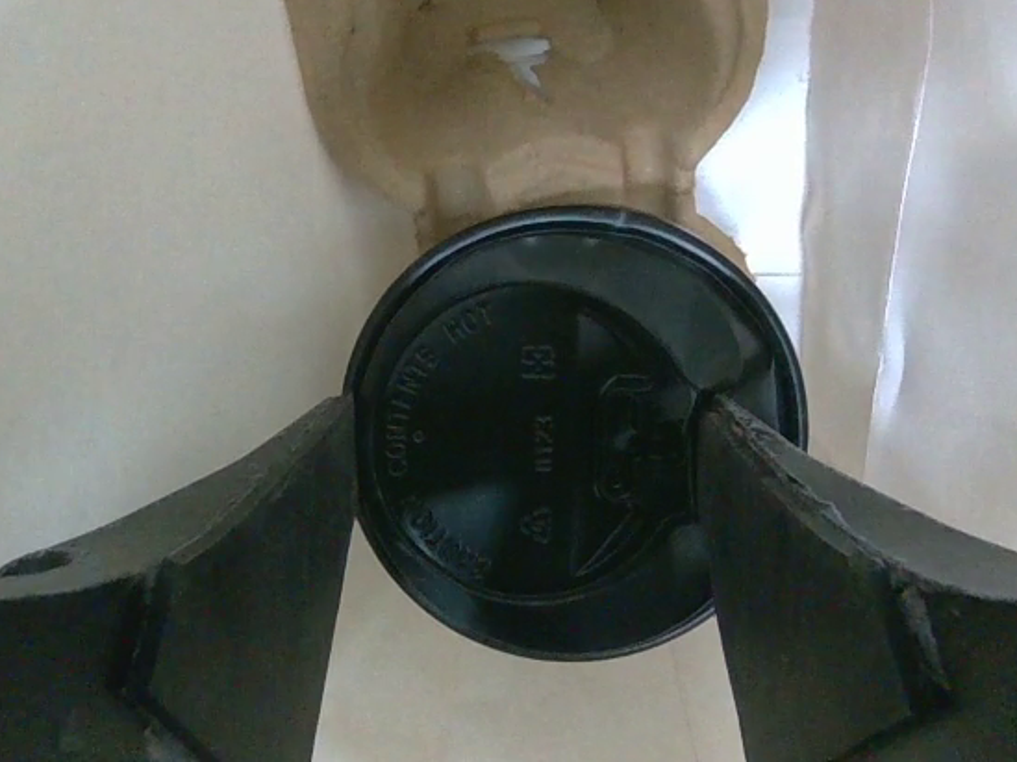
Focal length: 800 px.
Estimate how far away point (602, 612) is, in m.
0.151
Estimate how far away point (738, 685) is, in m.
0.117
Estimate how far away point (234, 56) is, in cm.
19.5
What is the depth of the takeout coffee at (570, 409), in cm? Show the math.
Actual size ~ 8.5 cm
Edge pixels: (449, 627), (673, 226)
Apparent size = sqrt((673 - 449)**2 + (627 - 226)**2) = 459 px
Distance = focal length * actual size / apparent size = 800 * 8.5 / 459 = 14.8 cm
